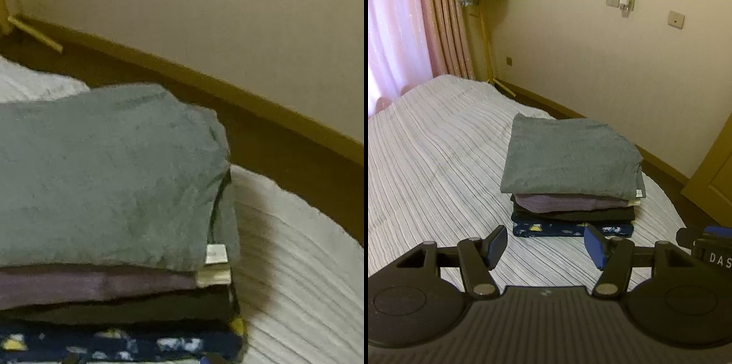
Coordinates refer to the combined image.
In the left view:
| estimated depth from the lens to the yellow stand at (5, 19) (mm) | 2013 |
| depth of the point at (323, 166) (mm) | 1514 |
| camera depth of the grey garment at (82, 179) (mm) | 449 |
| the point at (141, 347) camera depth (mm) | 468 |
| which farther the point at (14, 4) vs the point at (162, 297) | point at (14, 4) |
